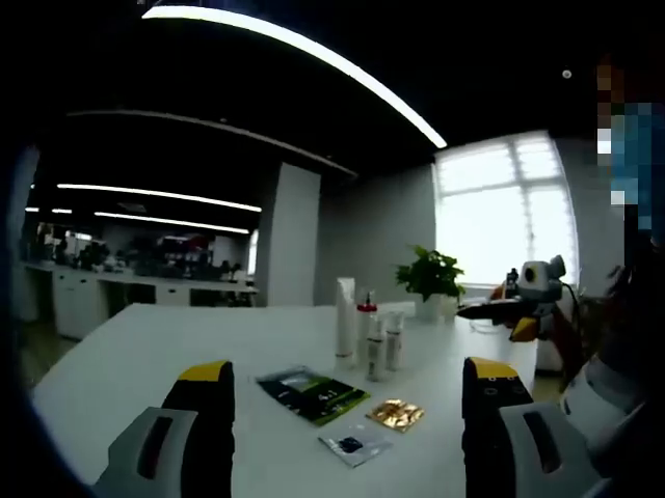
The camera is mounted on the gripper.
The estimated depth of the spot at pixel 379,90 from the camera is 60.5 inches.
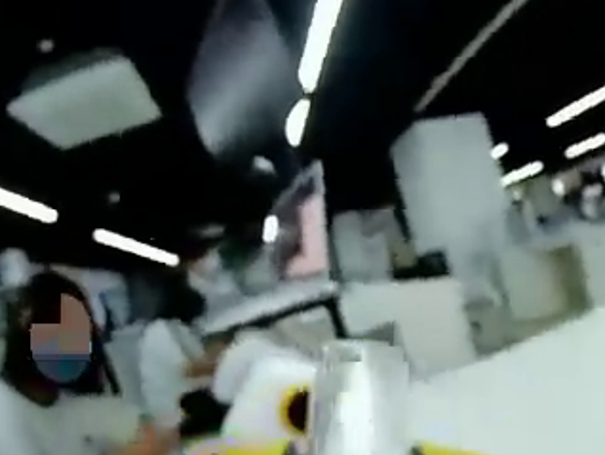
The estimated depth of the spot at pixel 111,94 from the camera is 103.1 inches.
